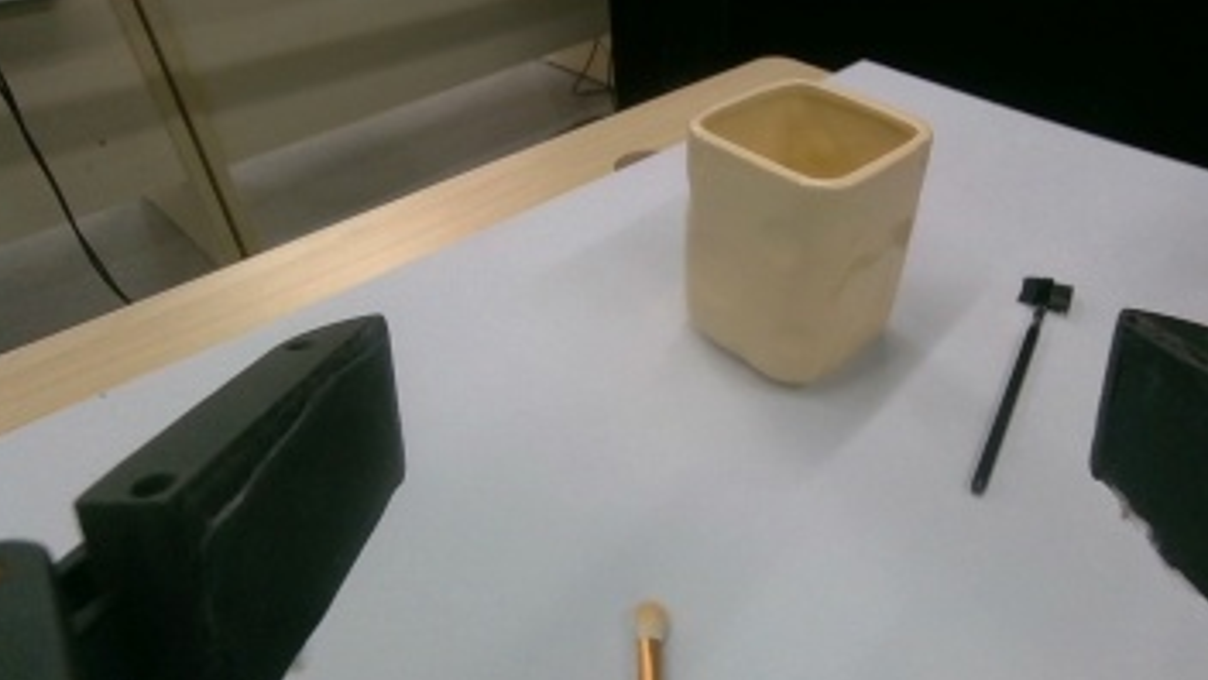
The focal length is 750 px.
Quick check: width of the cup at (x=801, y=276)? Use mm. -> 98 mm
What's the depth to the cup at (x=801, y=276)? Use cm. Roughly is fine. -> 30 cm
